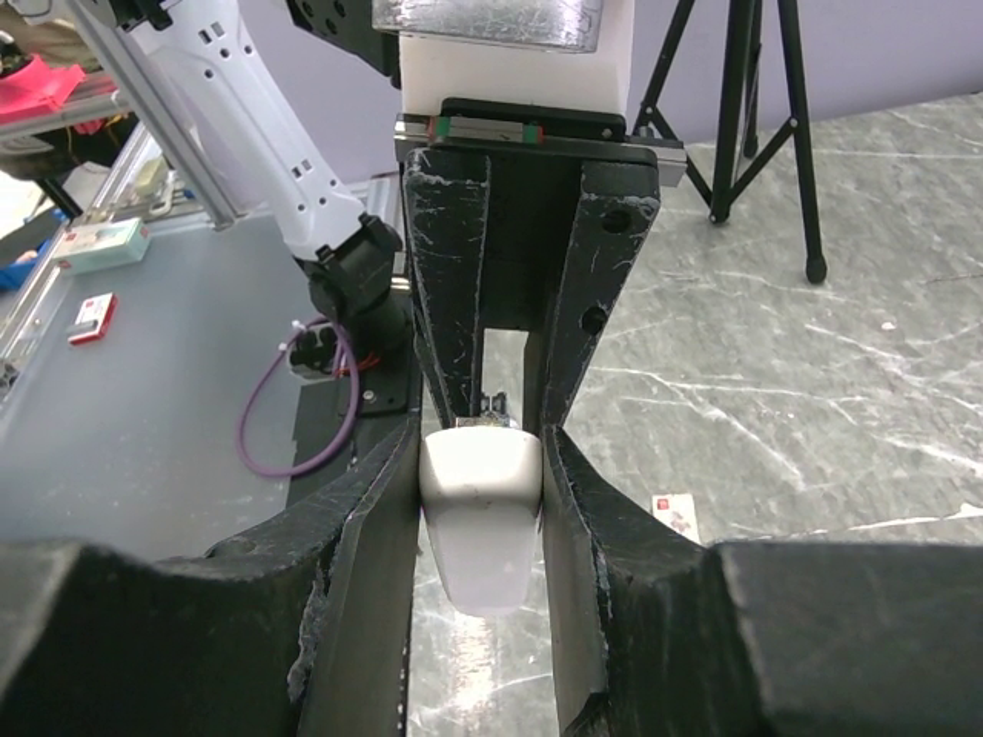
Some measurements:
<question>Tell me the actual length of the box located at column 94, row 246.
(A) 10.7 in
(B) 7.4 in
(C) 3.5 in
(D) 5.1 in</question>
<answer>(D) 5.1 in</answer>
